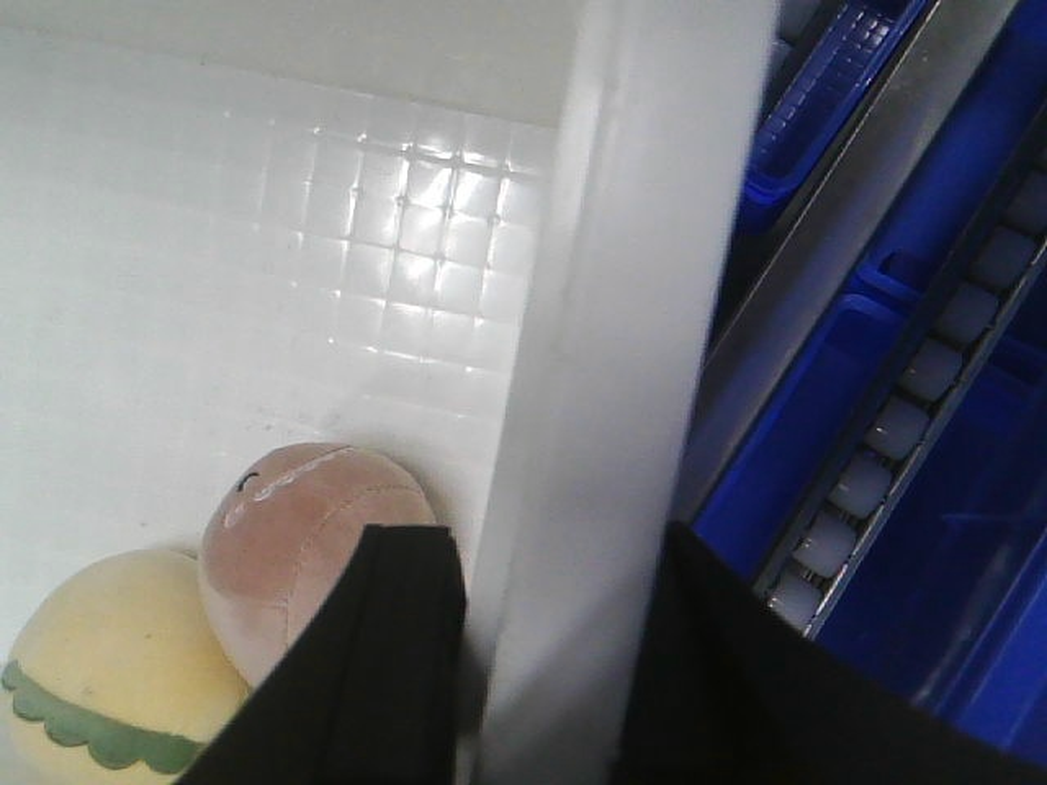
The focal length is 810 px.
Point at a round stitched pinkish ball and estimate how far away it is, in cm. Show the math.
Position in the image: (285, 530)
Opposite edges: (208, 617), (383, 457)
Size in the image = √((383 − 208)² + (617 − 457)²) = 237 px
Physical size ≈ 7.1 cm
Distance = focal length × physical size / size in the image = 810 × 7.1 / 237 = 24.3 cm
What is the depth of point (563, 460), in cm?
7.7
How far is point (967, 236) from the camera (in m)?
0.411
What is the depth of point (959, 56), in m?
0.408
